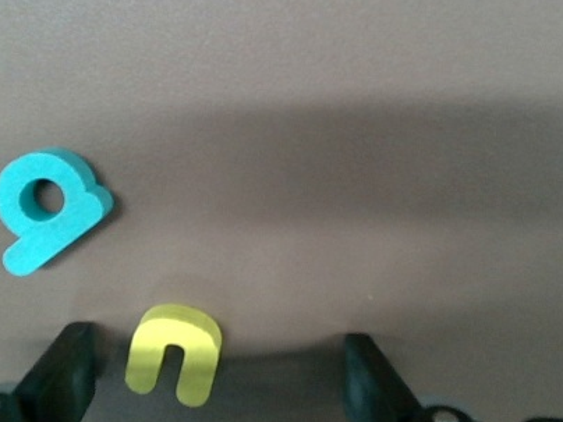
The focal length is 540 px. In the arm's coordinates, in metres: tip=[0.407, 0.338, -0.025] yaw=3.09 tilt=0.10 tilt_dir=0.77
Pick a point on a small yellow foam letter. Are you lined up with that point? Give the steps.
Small yellow foam letter: at (187, 327)
Where the gripper would land: (224, 348)
Gap right in the picture ~ -0.006 m
Gap up in the picture ~ 0.020 m
Picture right, in the arm's axes = (cos(yaw), sin(yaw)) = (cos(3.09), sin(3.09)) = (-0.999, 0.052)
Picture up, in the arm's axes = (-sin(yaw), cos(yaw)) = (-0.052, -0.999)
Move = gap right * picture right + gap up * picture up = -0.006 * (-0.999, 0.052) + 0.020 * (-0.052, -0.999) = (0.005, -0.020) m
New position = tip + move = (0.407, 0.338) + (0.005, -0.020) = (0.412, 0.318) m
Distance to move = sqrt(0.005**2 + (-0.020)**2) = 0.021 m
Lined up (within 0.02 m)? 0.021 >= 0.02, so no
